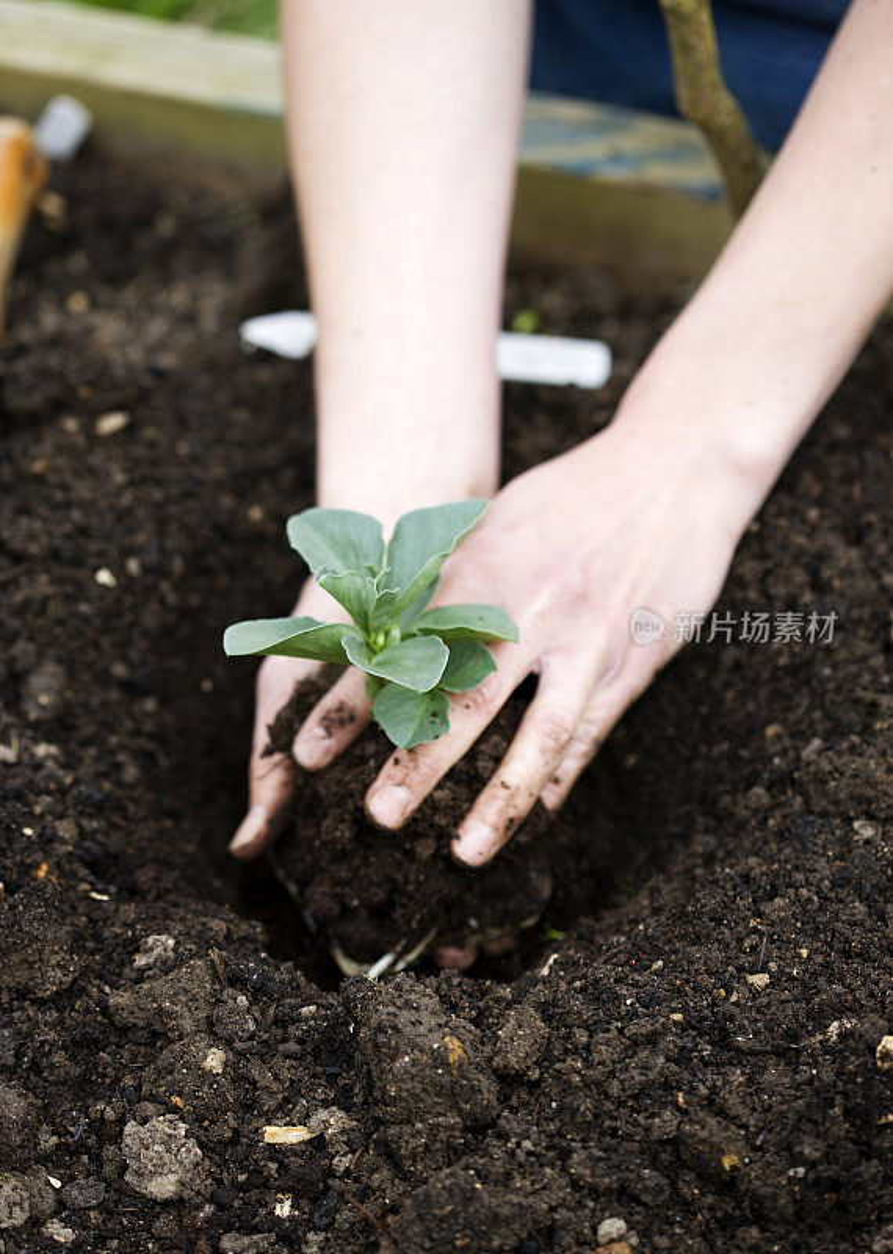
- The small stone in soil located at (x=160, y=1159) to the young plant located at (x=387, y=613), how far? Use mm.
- ~175 mm
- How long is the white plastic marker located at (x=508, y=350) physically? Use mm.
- ~158 mm
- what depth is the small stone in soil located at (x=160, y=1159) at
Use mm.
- ~494 mm
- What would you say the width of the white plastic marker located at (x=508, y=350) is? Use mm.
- ~20 mm
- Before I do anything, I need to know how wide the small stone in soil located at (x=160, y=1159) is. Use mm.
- ~23 mm
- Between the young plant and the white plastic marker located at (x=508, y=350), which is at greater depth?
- the white plastic marker
